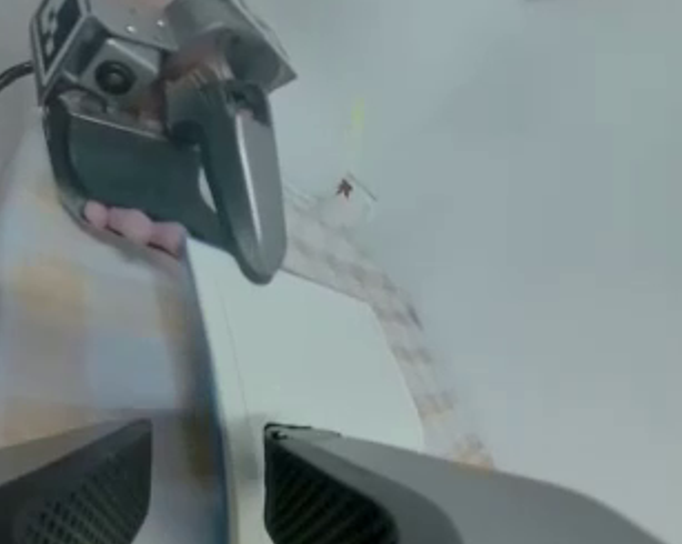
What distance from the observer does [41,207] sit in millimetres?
122

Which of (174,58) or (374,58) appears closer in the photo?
(174,58)

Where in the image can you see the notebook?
(218,345)

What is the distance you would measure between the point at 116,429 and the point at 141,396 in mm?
31

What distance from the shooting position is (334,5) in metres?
0.462

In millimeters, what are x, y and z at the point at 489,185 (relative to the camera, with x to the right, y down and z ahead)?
(282, -155, 642)

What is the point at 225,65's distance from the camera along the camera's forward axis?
0.142m

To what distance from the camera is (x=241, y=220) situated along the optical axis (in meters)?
0.143

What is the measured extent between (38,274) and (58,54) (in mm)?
102

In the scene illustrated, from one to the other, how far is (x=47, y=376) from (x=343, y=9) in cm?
61.4

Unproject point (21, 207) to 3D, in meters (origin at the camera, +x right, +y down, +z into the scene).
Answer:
(-0.152, -0.033, 0.111)

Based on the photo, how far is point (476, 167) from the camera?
0.662 metres

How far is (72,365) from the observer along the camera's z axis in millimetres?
96

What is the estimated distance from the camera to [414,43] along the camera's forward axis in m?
0.595

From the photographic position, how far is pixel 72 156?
110 millimetres

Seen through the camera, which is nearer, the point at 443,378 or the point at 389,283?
the point at 443,378

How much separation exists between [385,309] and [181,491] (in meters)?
0.451

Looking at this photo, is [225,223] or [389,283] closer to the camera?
[225,223]
